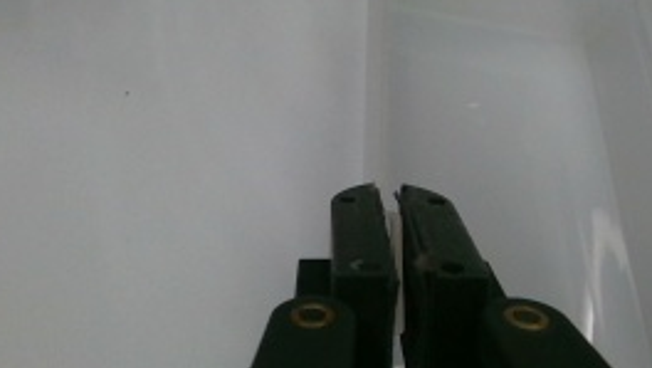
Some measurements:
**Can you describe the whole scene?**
A black two-fingered gripper reaches in from the bottom of the frame, with its fingers close together. To the right is what looks like an empty, translucent whitish plastic container with a shiny surface. The left side is a plain pale grey-white surface with a tiny dark speck on it.

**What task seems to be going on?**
The task isn't clear, but the gripper is positioned over the edge of a pale container.

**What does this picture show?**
It shows a dark gripper with nearly closed fingers above a plain pale surface and the edge of a whitish plastic container.

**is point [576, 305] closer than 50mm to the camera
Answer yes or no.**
no

